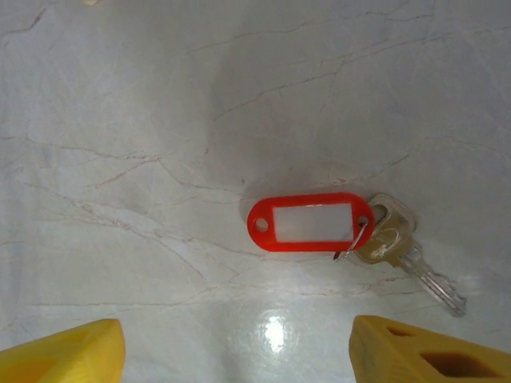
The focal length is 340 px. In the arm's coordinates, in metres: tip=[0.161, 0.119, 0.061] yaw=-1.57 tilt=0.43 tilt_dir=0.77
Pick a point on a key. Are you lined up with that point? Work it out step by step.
Key: at (392, 244)
Spot straight below the gripper: (274, 272)
Gap right in the picture: about 0.045 m
Gap up in the picture: about 0.016 m
Picture right, in the arm's axes = (cos(yaw), sin(yaw)) = (cos(-1.57), sin(-1.57)) = (0.001, -1.000)
Picture up, in the arm's axes = (-sin(yaw), cos(yaw)) = (1.000, 0.001)
Move = gap right * picture right + gap up * picture up = 0.045 * (0.001, -1.000) + 0.016 * (1.000, 0.001) = (0.016, -0.045) m
Target = tip + move = (0.161, 0.119) + (0.016, -0.045) = (0.177, 0.074) m
Distance to move = sqrt(0.016^2 + (-0.045)^2) = 0.048 m
Lined up (within 0.02 m)? 0.048 >= 0.02, so no
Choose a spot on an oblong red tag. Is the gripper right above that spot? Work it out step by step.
Oblong red tag: at (308, 222)
Spot straight below the gripper: (274, 272)
Gap right in the picture: about 0.014 m
Gap up in the picture: about 0.022 m
Picture right, in the arm's axes = (cos(yaw), sin(yaw)) = (cos(-1.57), sin(-1.57)) = (0.001, -1.000)
Picture up, in the arm's axes = (-sin(yaw), cos(yaw)) = (1.000, 0.001)
Move = gap right * picture right + gap up * picture up = 0.014 * (0.001, -1.000) + 0.022 * (1.000, 0.001) = (0.022, -0.014) m
Target = tip + move = (0.161, 0.119) + (0.022, -0.014) = (0.183, 0.105) m
Distance to move = sqrt(0.022^2 + (-0.014)^2) = 0.026 m
Lined up (within 0.02 m)? 0.026 >= 0.02, so no
